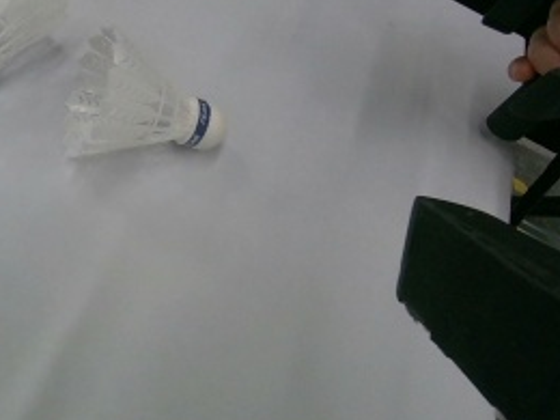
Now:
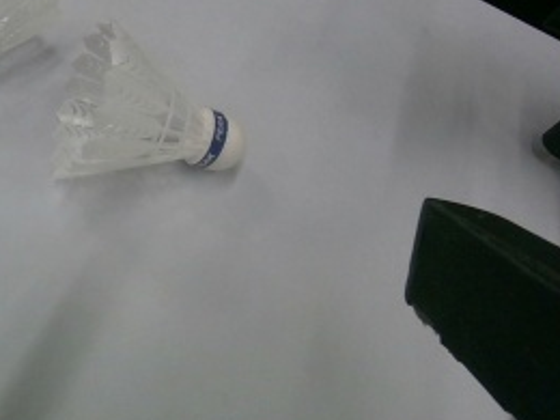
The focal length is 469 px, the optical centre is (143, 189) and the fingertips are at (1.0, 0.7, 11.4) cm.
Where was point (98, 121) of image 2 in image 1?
[102, 109]
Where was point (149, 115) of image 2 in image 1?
[145, 103]
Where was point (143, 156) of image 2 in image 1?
[140, 137]
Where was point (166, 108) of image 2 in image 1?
[159, 98]
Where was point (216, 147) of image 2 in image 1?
[201, 130]
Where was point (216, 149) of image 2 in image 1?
[200, 131]
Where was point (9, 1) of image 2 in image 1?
[26, 8]
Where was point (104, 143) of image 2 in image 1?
[107, 127]
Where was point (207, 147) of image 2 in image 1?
[193, 130]
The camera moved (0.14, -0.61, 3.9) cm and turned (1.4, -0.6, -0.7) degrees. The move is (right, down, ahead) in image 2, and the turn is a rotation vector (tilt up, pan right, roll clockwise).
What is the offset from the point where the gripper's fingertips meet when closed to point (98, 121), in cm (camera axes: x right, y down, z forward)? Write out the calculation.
In image 1: (102, 109)
Lens distortion: small, but the point shifts too little to triangulate reliably
Depth by eye ≈ 16.2 cm
Right of the camera = (x − centre x) × depth ÷ focal length = (98 − 143) × 16.2 ÷ 469 = -1.6 cm
Down from the camera = (y − centre y) × depth ÷ focal length = (121 − 189) × 16.2 ÷ 469 = -2.3 cm
Offset = (right, down, depth) − fingertips = (-1.6, -2.3, 16.2) − (1.0, 0.7, 11.4) = (-2.6, -3.0, 4.8) cm
Between the fingers? no
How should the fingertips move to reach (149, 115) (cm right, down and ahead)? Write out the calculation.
In image 1: (145, 103)
Lens distortion: small
Corrected for the turn = (145, 103) rotated by (-1.4, 0.6, 0.7) degrees = (151, 115)
Shift in x = 151 − 149 = 2 px, too small to triangulate
Depth by eye ≈ 17.4 cm
Right of the camera = (x − centre x) × depth ÷ focal length = (149 − 143) × 17.4 ÷ 469 = 0.2 cm
Down from the camera = (y − centre y) × depth ÷ focal length = (115 − 189) × 17.4 ÷ 469 = -2.7 cm
Offset = (right, down, depth) − fingertips = (0.2, -2.7, 17.4) − (1.0, 0.7, 11.4) = (-0.8, -3.4, 6.0) cm
Between the fingers? no
